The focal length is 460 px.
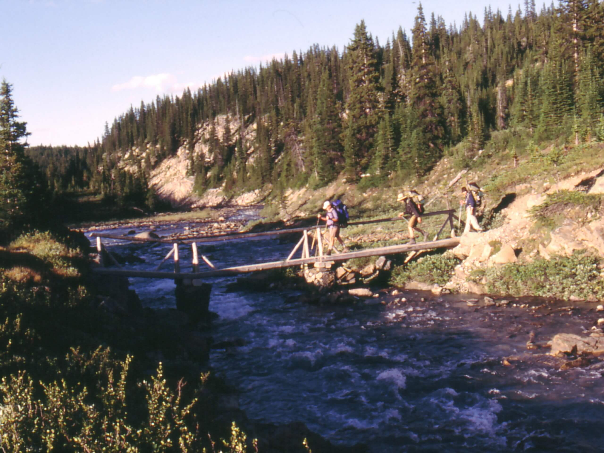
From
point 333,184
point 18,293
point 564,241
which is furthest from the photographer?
point 333,184

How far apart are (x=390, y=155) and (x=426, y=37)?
15045mm

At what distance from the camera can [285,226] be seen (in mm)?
41094

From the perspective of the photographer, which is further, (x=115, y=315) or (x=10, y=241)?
(x=10, y=241)

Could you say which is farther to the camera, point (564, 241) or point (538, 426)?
point (564, 241)

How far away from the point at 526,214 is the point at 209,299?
12275mm

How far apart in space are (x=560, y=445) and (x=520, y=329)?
5.03 metres

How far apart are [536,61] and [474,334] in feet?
213

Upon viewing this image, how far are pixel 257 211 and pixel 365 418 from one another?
54071mm

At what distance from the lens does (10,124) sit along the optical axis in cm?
3050

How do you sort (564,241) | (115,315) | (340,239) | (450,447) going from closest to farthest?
(450,447), (115,315), (564,241), (340,239)

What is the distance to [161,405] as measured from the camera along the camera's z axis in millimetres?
6852

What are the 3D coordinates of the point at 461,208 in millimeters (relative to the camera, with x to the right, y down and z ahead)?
(7511, -849, 21656)

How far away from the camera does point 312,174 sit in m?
55.8

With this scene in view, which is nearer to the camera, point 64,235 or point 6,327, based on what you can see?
point 6,327

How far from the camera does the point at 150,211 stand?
79.8 m

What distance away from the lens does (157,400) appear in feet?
21.4

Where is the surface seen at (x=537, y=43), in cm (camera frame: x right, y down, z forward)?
(3701, -2880, 7244)

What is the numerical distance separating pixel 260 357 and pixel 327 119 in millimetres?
40437

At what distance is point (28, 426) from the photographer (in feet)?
18.5

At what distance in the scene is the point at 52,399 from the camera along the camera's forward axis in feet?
19.7

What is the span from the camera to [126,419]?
6340mm

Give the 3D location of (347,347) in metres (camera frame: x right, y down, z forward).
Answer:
(1.26, 3.31, 12.61)
